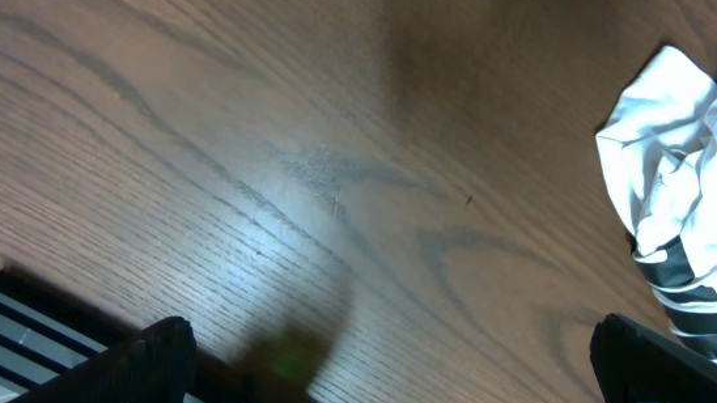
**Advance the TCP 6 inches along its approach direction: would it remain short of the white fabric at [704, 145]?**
yes

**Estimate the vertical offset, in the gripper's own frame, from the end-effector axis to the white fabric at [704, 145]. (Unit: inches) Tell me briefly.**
Move the gripper 1.3 inches down.

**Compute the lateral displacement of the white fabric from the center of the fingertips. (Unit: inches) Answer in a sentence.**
Measured sideways from the fingers, the position of the white fabric is 8.7 inches to the right.

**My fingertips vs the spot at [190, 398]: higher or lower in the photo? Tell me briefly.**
The fingertips are higher in the photo.

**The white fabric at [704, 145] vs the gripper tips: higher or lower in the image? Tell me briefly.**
In the image, the white fabric at [704, 145] appears higher than the gripper tips.

